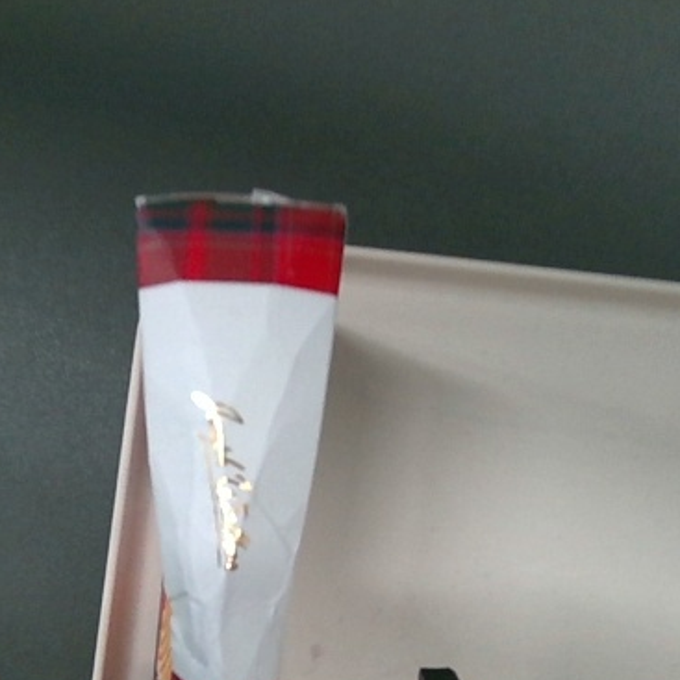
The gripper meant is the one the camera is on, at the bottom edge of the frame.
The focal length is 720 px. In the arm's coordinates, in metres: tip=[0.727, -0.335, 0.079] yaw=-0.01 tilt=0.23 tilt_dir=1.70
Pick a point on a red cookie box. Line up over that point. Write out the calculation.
Red cookie box: pixel (236, 419)
Where the gripper would land: (202, 676)
Error right in the image ≈ 0.010 m
Error up in the image ≈ 0.054 m
Image right, in the arm's axes = (cos(yaw), sin(yaw)) = (cos(-0.01), sin(-0.01)) = (1.000, -0.010)
Image up, in the arm's axes = (-sin(yaw), cos(yaw)) = (0.010, 1.000)
Move = error right · image right + error up · image up = 0.010 · (1.000, -0.010) + 0.054 · (0.010, 1.000) = (0.011, 0.054) m
Goal = tip + move = (0.727, -0.335) + (0.011, 0.054) = (0.738, -0.281) m
Distance to move = √(0.011² + 0.054²) = 0.055 m
Lined up before moving (within 0.02 m)? 0.055 ≥ 0.02, so no
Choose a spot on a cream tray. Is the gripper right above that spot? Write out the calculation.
Cream tray: pixel (584, 551)
Where the gripper would land: (202, 676)
Error right in the image ≈ 0.116 m
Error up in the image ≈ 0.022 m
Image right, in the arm's axes = (cos(yaw), sin(yaw)) = (cos(-0.01), sin(-0.01)) = (1.000, -0.010)
Image up, in the arm's axes = (-sin(yaw), cos(yaw)) = (0.010, 1.000)
Move = error right · image right + error up · image up = 0.116 · (1.000, -0.010) + 0.022 · (0.010, 1.000) = (0.116, 0.021) m
Goal = tip + move = (0.727, -0.335) + (0.116, 0.021) = (0.843, -0.314) m
Distance to move = √(0.116² + 0.021²) = 0.118 m
Lined up (within 0.02 m)? 0.118 ≥ 0.02, so no
